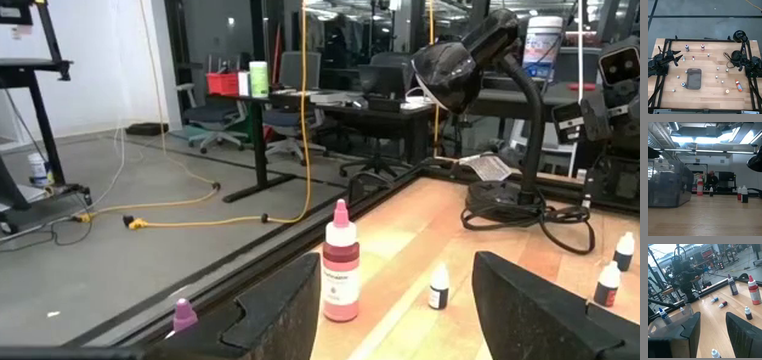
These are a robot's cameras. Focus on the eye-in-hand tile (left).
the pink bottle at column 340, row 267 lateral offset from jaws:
3 cm to the left
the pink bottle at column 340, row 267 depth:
36 cm
